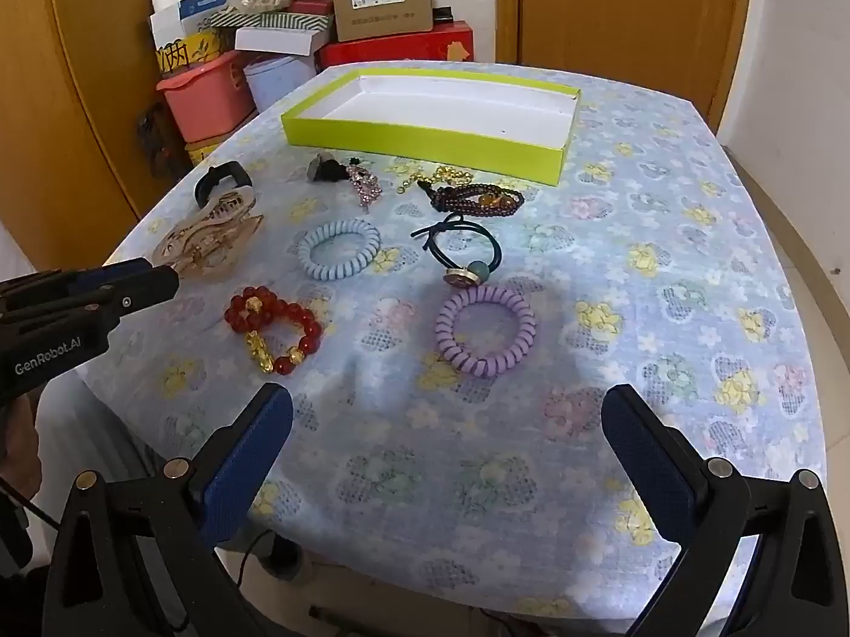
[INFO] the jewelry near x=495, y=364 - width: 5.0 centimeters
[INFO] closer one (the lime-green box, the jewelry near x=495, y=364): the jewelry
[INFO] Distance (the lime-green box near x=498, y=123, the jewelry near x=495, y=364): 26.1 centimeters
